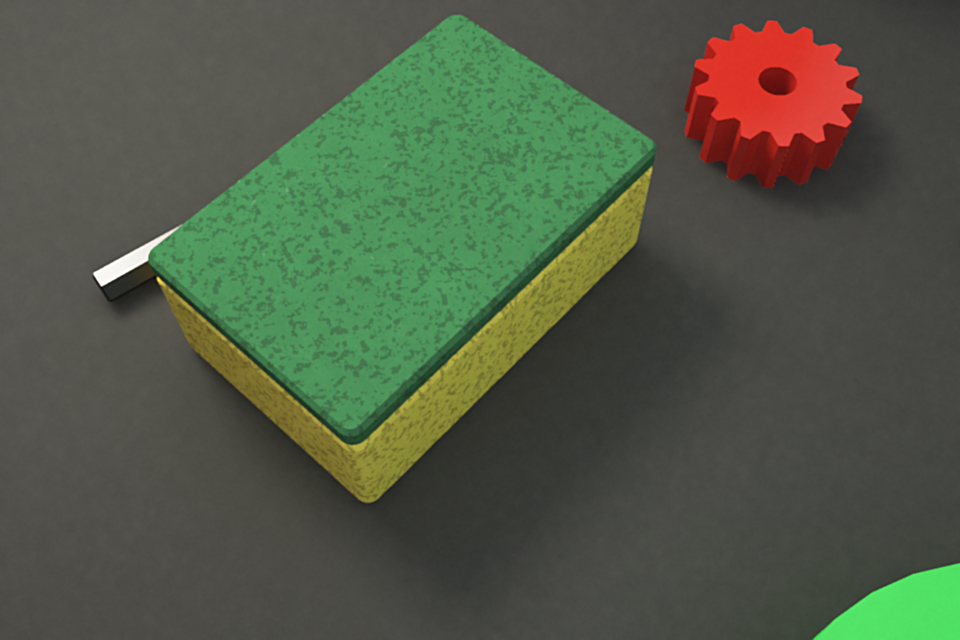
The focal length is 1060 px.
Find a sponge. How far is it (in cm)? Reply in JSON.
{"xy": [407, 249], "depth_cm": 21.2}
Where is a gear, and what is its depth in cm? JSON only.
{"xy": [764, 119], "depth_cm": 25.6}
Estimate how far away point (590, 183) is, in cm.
22.0
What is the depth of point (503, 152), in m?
0.23
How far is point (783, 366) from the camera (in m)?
0.24
